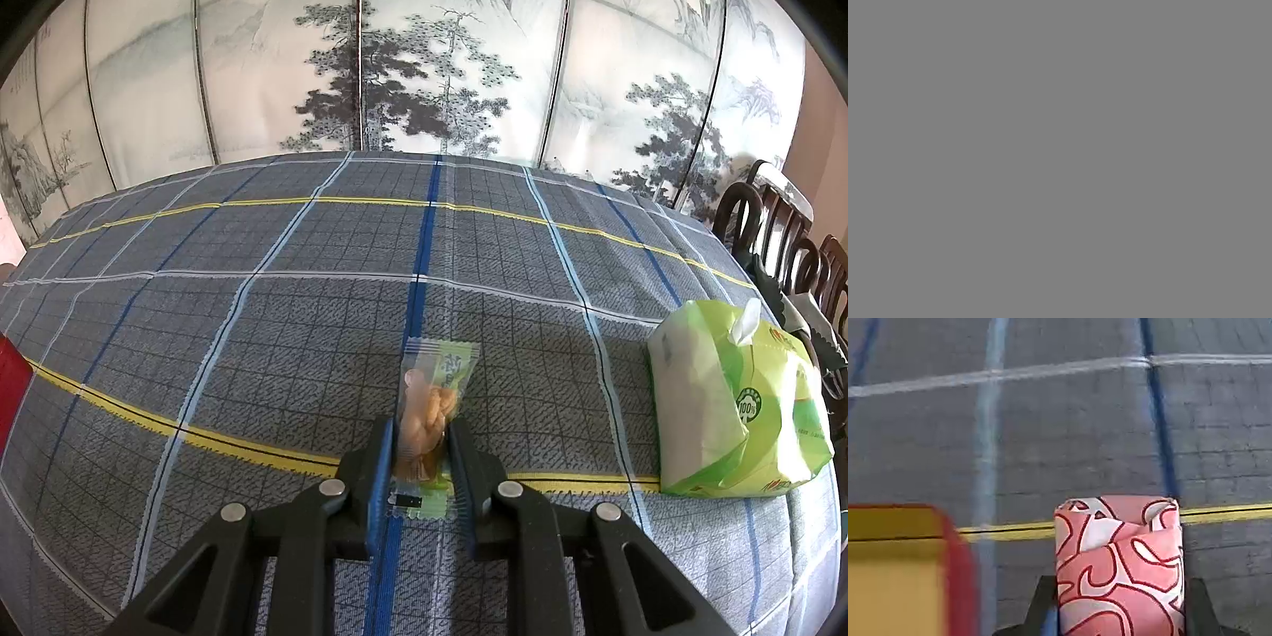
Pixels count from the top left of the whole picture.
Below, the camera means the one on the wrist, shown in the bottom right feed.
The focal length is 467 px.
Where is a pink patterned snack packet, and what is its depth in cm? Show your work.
Position in the image: (1120, 594)
Edge pixels: (1057, 597), (1184, 592)
Apparent size = √((1184 - 1057)² + (597 - 592)²) = 127 px
Actual size ≈ 2.9 cm
Depth = focal length · actual size / apparent size = 467 · 2.9 / 127 = 10.7 cm
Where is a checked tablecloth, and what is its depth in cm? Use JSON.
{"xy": [1050, 382], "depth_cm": 28.9}
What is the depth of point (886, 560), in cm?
22.9
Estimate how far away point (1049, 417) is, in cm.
27.6
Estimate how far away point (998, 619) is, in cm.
22.0
